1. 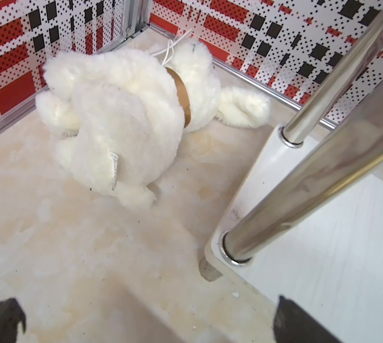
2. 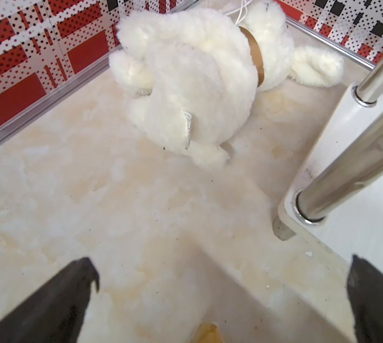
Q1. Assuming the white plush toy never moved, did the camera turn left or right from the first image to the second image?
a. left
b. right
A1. a

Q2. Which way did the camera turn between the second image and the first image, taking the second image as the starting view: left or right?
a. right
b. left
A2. a

